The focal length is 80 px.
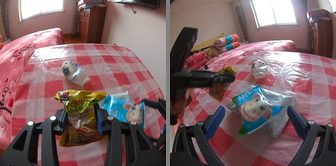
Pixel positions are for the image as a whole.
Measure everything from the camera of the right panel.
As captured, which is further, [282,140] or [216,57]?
[216,57]

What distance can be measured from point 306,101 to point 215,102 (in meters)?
0.262

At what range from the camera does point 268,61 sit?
354mm

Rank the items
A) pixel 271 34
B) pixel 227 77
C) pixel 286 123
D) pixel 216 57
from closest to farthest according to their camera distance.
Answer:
pixel 286 123, pixel 227 77, pixel 216 57, pixel 271 34

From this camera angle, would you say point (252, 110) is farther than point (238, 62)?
No

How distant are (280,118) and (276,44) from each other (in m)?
1.213

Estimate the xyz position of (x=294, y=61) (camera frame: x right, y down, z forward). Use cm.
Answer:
(18.0, -9.7, 29.7)

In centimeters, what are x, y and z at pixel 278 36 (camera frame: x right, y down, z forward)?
(81.7, -156.1, 219.5)

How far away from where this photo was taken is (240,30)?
104.94 inches

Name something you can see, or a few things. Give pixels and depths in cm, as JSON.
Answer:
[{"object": "blue cow-printed packet", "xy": [256, 108], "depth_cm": 10.9}, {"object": "silver pouch", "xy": [279, 102], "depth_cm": 14.6}, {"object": "crushed white cup", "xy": [259, 69], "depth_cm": 26.1}, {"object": "red-and-white checked table", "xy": [320, 79], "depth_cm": 17.7}]

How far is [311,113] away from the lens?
0.120m

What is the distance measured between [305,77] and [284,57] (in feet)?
0.581

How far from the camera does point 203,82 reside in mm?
102

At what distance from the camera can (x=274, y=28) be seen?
6.843 ft

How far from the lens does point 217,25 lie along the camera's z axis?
6.461 ft

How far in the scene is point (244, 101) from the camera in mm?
138

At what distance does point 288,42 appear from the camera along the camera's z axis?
1.154 metres

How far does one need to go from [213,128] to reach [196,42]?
2.569 meters
